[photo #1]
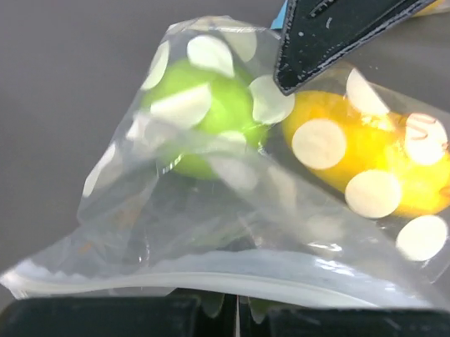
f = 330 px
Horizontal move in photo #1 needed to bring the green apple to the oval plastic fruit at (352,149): right.
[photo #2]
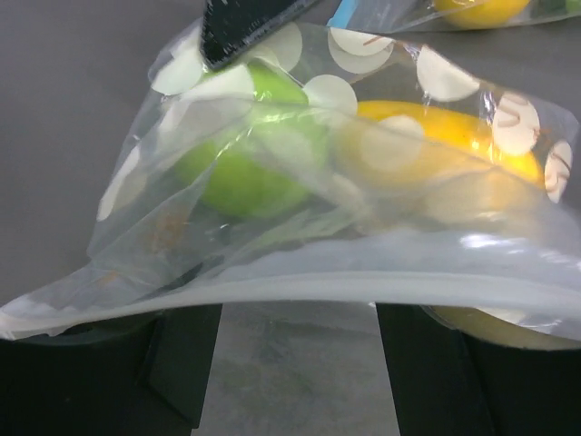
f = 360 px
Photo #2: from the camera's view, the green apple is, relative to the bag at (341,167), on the left.
